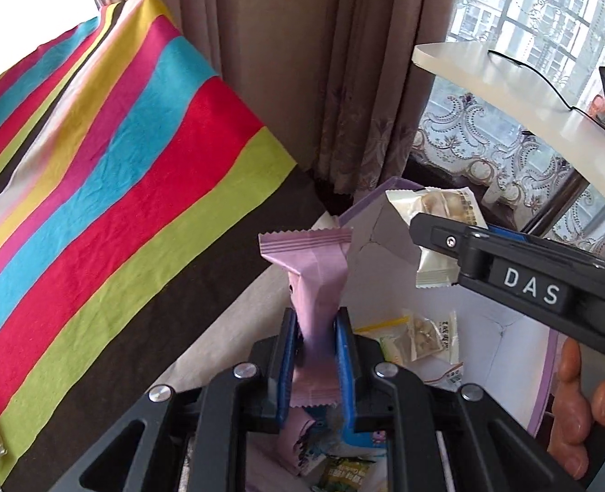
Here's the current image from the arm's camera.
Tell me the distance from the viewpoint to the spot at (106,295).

16.7 centimetres

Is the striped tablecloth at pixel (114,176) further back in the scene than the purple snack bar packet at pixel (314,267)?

Yes

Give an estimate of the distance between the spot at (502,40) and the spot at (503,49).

3.9 centimetres

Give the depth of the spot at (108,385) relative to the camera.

13.2 centimetres

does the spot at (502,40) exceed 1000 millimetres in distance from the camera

No

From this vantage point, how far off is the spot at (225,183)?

22.6 centimetres

